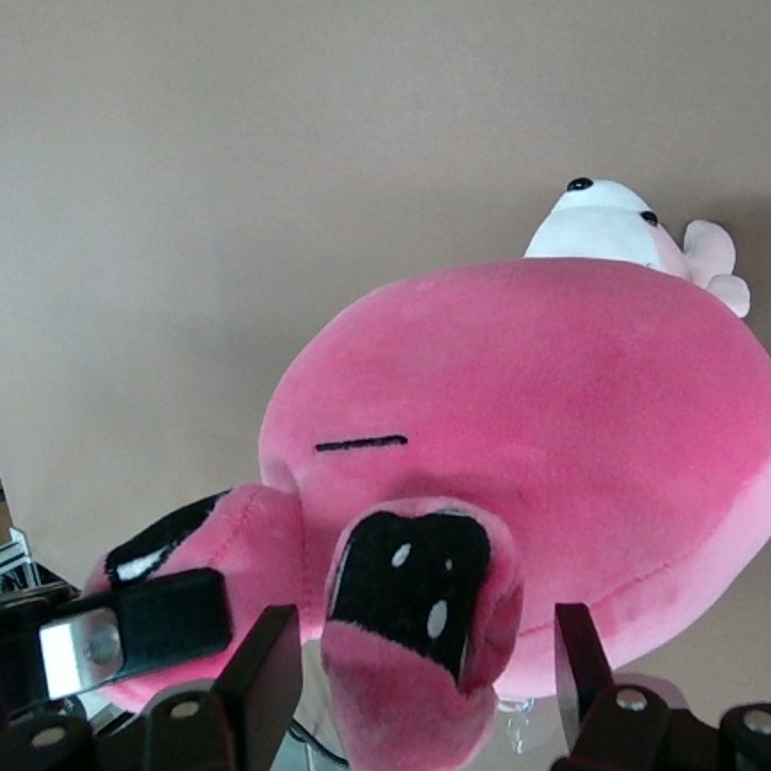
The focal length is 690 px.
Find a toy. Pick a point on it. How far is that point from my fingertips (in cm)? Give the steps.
Where the fingertips would meet: at (425, 633), depth ≈ 16.4 cm
Toy: at (507, 438), depth ≈ 17.6 cm
Forward = object depth − fingertip depth = 17.6 − 16.4 = 1.2 cm
Right of the fingertips ≈ 2.0 cm
Down from the fingertips ≈ -4.6 cm
Distance = √(forward² + right² + down²) = √(1.2² + 2.0² + (-4.6)²) = 5.2 cm
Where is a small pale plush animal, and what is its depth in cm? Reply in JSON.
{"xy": [598, 220], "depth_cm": 36.5}
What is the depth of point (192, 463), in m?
0.941
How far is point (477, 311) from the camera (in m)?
0.202
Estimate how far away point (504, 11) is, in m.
0.509
